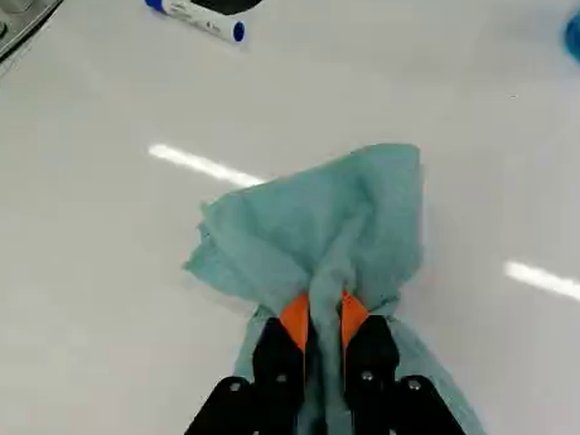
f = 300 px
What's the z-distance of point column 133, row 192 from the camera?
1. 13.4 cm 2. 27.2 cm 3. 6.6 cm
2.

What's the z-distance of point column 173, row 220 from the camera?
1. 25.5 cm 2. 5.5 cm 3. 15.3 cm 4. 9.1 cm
1.

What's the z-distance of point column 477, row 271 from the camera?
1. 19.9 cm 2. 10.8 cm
1.

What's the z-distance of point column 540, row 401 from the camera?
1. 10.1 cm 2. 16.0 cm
2.

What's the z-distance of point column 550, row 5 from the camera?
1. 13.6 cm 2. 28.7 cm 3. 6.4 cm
2.

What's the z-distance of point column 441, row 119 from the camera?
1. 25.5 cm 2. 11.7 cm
1.

